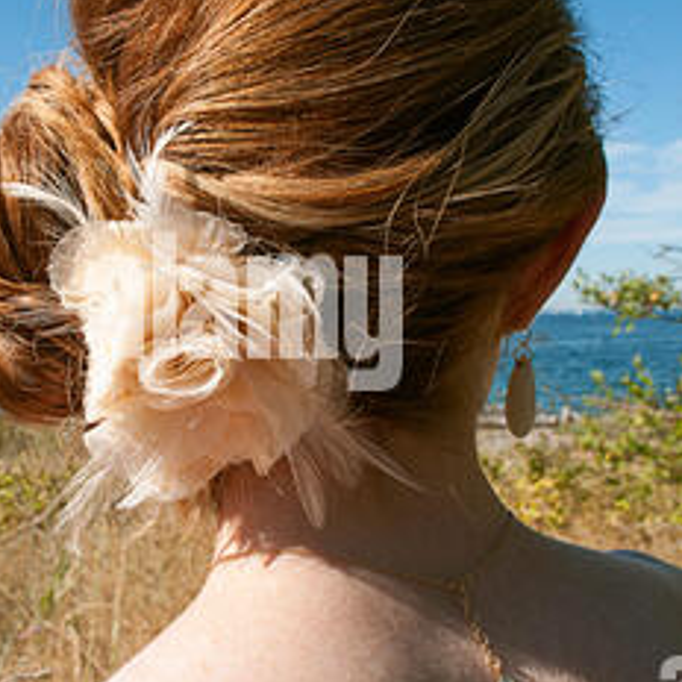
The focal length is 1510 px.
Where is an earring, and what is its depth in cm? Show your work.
Pixel: (521, 392)
Edge pixels: (518, 436), (527, 330)
Apparent size = √((527 - 518)² + (436 - 330)²) = 106 px
Real size ≈ 4.4 cm
Depth = focal length × real size / apparent size = 1510 × 4.4 / 106 = 62.7 cm
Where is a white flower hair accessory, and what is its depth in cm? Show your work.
Pixel: (195, 354)
Edge pixels: (57, 186), (321, 521)
Apparent size = √((321 - 57)² + (521 - 186)²) = 427 px
Real size ≈ 14.0 cm
Depth = focal length × real size / apparent size = 1510 × 14.0 / 427 = 49.5 cm
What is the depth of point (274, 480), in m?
0.502
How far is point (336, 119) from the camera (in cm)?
48.0
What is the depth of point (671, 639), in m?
0.547
